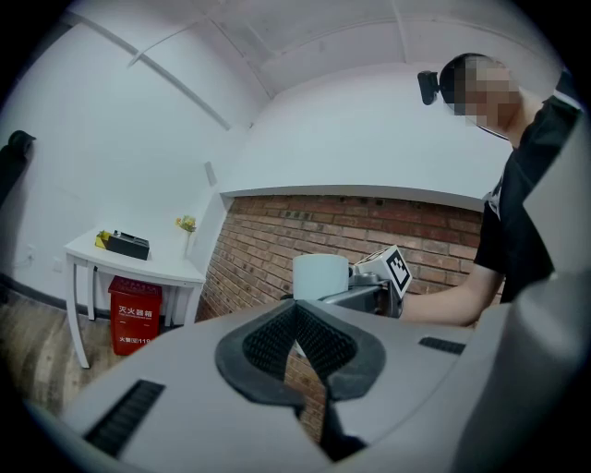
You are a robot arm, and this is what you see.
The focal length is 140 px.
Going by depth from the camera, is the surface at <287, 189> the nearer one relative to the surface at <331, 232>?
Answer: no
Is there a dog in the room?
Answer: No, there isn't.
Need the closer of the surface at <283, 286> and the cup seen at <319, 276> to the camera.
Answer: the cup seen at <319, 276>
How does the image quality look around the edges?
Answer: The wide-angle view is distorted, with dark, blacked-out corners.
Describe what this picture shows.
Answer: A gripper with dark jaws is in the foreground, with a pale cup and a person in a dark shirt beyond it, in a room with a brick wall, a white table and a red box.
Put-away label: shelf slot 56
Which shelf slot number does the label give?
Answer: Slot 56
